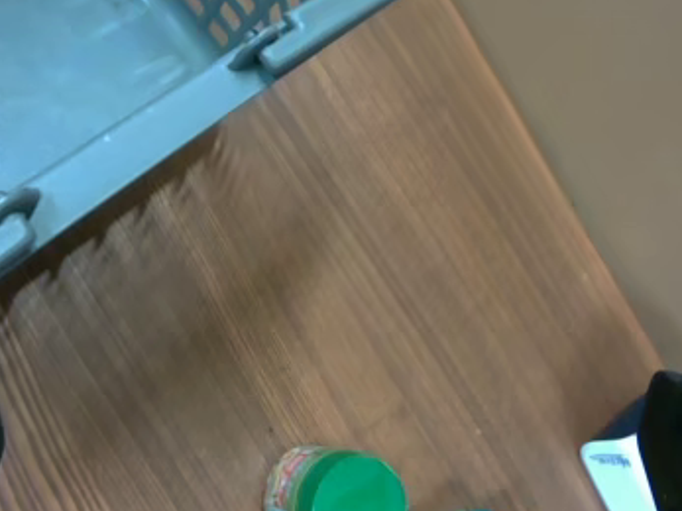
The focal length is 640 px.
To open up space between the gripper and the grey plastic basket at (0, 2), which way should the gripper move sideways?
Right
Is it more than 200 mm in a straight line from the gripper's fingertips to the green lid at (350, 504)?
Yes
Regarding the picture, is the green lid at (350, 504) down or up from the grey plastic basket at (0, 2)?
Down
